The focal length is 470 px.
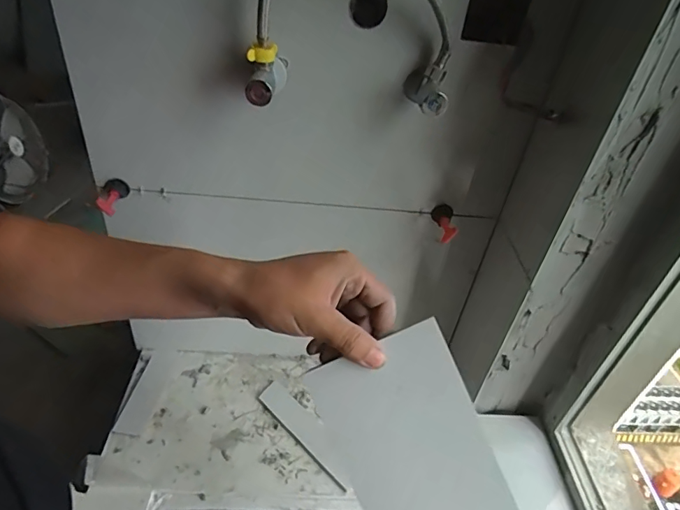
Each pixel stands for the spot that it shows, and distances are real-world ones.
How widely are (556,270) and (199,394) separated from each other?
0.628 metres

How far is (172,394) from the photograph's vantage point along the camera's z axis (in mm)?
839

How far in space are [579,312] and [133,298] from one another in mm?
604

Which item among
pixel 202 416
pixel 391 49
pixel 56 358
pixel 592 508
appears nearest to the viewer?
pixel 391 49

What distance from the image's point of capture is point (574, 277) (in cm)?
64.3

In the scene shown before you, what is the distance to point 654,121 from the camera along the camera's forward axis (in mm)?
506

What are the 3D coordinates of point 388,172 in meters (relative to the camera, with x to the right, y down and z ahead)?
(0.072, -0.122, 0.691)

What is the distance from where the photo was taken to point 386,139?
25.82 inches

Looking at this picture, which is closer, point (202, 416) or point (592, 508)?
point (592, 508)

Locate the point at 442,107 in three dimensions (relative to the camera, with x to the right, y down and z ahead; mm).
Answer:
(119, -173, 549)

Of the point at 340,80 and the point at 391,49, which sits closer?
the point at 391,49

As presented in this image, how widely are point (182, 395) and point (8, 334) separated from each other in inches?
58.39

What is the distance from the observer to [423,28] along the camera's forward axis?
0.544 metres

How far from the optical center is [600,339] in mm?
677

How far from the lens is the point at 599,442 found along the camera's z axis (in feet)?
2.774

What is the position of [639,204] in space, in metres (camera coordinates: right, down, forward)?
(0.360, -0.061, 0.565)

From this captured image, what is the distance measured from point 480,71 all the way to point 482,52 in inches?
0.84

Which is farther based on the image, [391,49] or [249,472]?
[249,472]

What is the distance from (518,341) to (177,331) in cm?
63.2

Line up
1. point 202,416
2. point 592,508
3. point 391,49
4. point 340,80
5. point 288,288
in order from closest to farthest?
point 288,288 < point 391,49 < point 340,80 < point 592,508 < point 202,416

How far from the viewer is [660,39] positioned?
0.455m

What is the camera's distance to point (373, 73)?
593 millimetres

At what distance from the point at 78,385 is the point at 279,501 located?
1.546 metres
